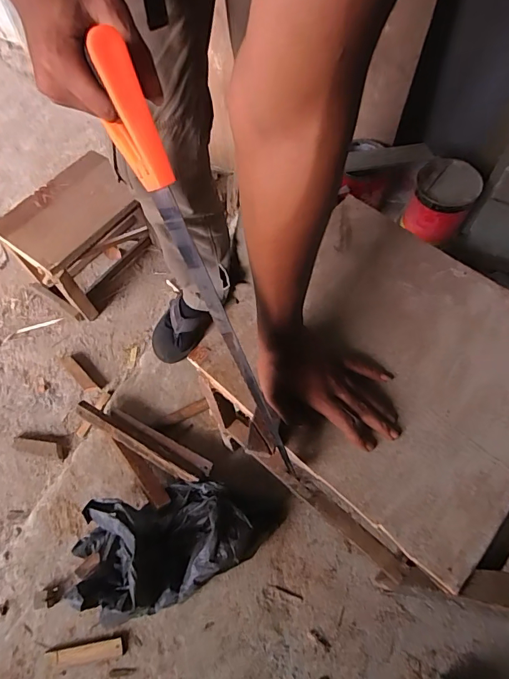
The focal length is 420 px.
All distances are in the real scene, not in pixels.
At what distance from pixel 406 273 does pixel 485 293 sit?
0.330 ft

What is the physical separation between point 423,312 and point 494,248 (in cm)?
67.5

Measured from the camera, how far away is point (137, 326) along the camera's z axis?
1066mm

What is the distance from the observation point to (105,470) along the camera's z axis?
0.870m

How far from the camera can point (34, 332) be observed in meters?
1.066

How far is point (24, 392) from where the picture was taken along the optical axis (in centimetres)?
99.2

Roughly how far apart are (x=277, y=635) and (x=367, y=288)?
631 millimetres

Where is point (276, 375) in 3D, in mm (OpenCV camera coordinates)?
(24, 40, 454)

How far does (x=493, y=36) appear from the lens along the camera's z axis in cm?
92.6

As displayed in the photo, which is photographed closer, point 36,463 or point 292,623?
point 292,623

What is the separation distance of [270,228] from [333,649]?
2.507ft

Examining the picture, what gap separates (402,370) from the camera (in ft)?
1.655

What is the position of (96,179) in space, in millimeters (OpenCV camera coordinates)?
(-377, -381, 992)

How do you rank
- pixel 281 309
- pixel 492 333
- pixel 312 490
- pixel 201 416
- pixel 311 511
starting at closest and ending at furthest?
1. pixel 281 309
2. pixel 492 333
3. pixel 312 490
4. pixel 311 511
5. pixel 201 416

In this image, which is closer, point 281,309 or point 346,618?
point 281,309

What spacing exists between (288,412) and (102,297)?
805mm

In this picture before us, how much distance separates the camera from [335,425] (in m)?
0.465

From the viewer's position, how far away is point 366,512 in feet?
1.435

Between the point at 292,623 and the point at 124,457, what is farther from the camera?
the point at 124,457

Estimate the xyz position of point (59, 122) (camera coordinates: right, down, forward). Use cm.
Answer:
(-66.5, -73.6, 142.0)

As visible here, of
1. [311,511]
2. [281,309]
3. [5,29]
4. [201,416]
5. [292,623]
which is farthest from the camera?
[5,29]

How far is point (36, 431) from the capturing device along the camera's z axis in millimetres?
945
